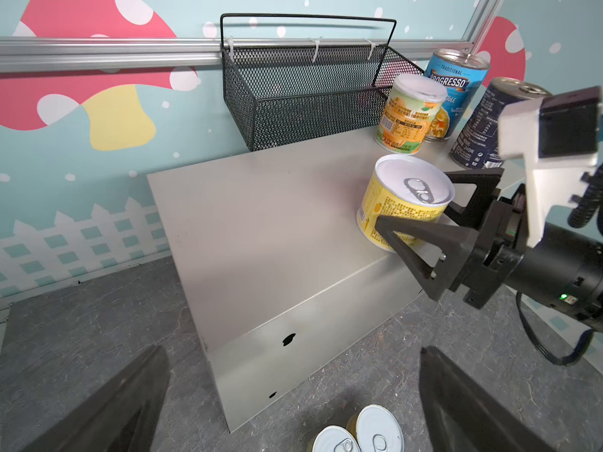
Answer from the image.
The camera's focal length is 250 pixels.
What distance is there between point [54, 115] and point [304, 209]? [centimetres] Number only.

42.2

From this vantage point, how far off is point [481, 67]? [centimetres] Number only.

37.0

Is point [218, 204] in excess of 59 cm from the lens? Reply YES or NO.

NO

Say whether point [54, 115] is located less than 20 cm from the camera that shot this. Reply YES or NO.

NO

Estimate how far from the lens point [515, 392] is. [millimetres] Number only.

546

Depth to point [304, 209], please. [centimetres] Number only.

28.3

